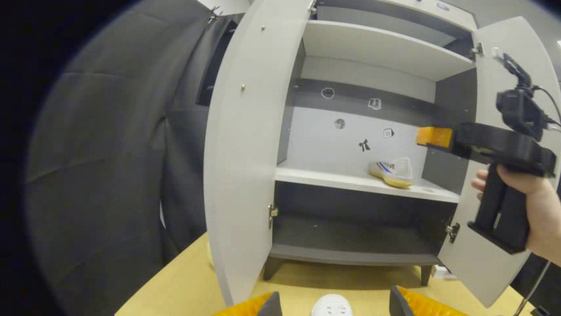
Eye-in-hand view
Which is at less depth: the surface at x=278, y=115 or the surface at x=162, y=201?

The surface at x=278, y=115.

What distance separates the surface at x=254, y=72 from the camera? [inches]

Looks like 9.6 in.

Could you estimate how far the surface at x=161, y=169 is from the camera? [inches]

The camera is 32.3 in from the surface at x=161, y=169.

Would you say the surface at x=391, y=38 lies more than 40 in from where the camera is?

no

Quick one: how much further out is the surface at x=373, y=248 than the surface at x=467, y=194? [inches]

Approximately 4.6 in.

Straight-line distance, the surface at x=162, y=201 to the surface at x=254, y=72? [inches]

Just about 35.3 in.

